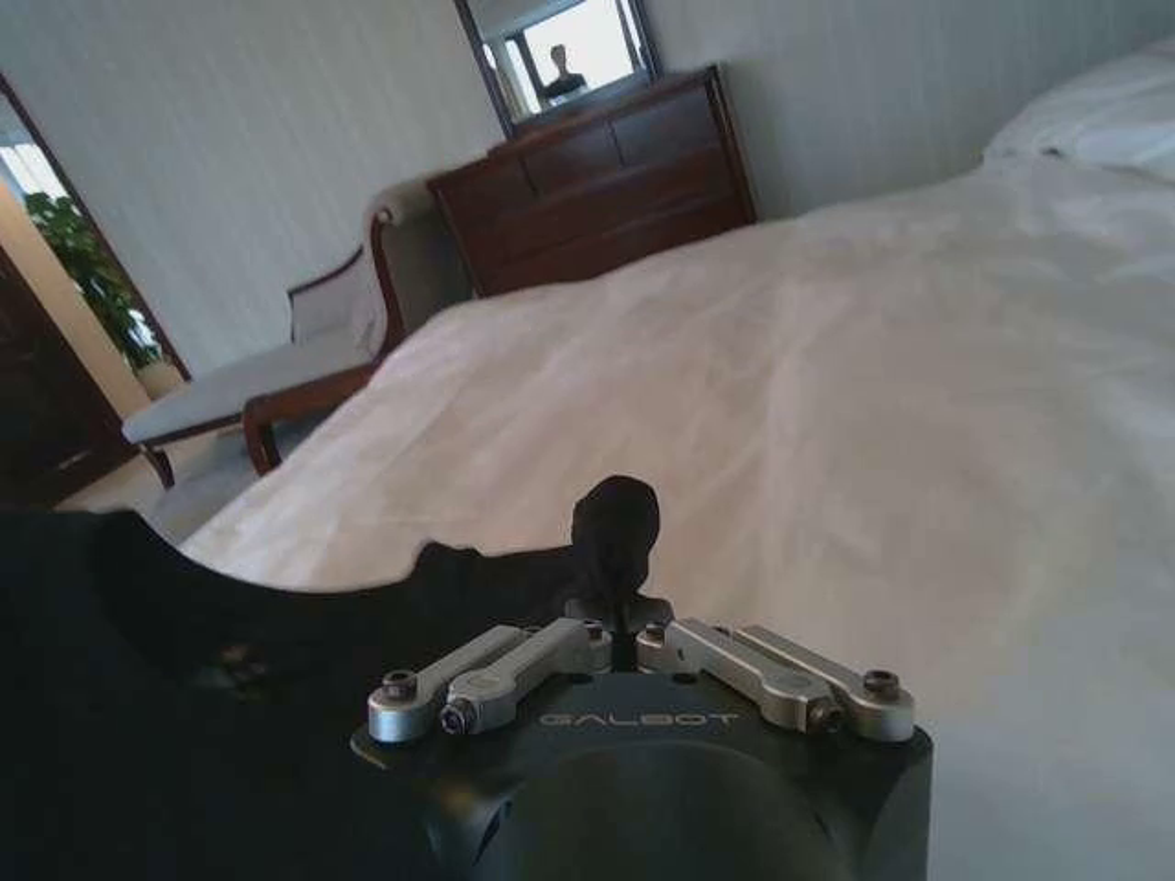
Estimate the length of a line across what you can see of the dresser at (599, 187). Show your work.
True size ≈ 111.8 cm
Edge pixels: (454, 236), (736, 141)
Apparent size = √((736 - 454)² + (236 - 141)²) = 298 px
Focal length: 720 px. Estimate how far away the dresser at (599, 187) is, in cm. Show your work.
Distance from the camera = focal length · true size / apparent size = 720 · 111.8 / 298 = 270.1 cm
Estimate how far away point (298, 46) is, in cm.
309.6
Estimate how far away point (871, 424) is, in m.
0.473
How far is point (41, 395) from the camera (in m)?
4.137
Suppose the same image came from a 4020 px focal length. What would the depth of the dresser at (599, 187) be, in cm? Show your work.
Distance from the camera = focal length · true size / apparent size = 4020 · 111.8 / 298 = 1508.2 cm
